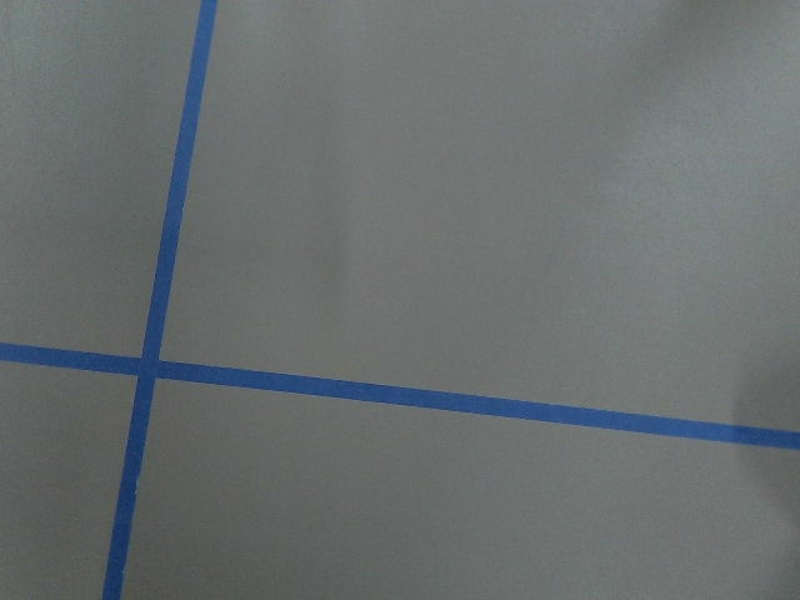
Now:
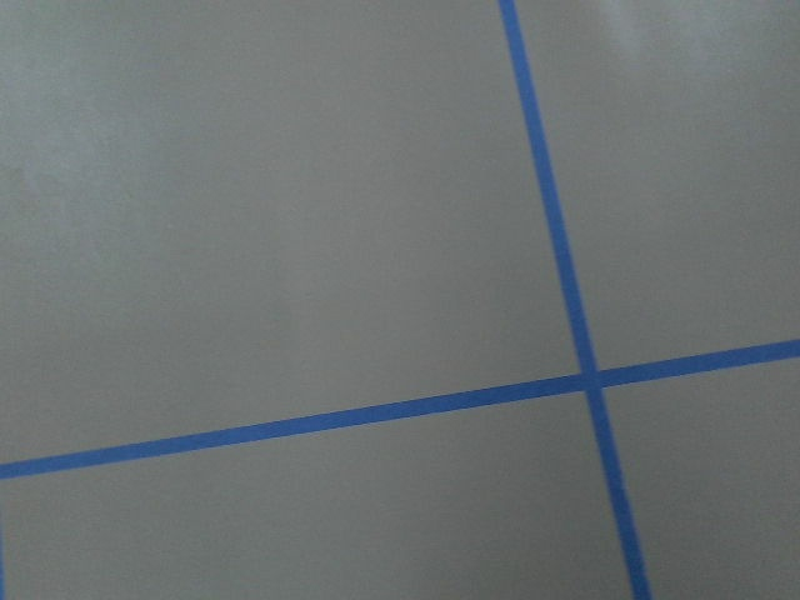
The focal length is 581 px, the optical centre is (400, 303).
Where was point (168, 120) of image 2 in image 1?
out of view
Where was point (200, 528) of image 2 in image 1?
out of view
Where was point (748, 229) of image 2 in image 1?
[269, 259]
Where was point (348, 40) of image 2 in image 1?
out of view
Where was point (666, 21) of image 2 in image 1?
[284, 34]
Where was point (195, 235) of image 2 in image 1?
out of view
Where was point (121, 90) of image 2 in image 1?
out of view
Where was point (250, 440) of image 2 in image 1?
out of view
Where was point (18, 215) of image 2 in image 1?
out of view
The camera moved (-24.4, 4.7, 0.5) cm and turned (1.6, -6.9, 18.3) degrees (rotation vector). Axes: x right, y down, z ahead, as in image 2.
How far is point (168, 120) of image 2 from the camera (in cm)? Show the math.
In image 1: out of view, so can't triangulate
Estimated depth ~ 41.1 cm
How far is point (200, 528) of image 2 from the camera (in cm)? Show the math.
In image 1: out of view, so can't triangulate
Estimated depth ~ 37.0 cm
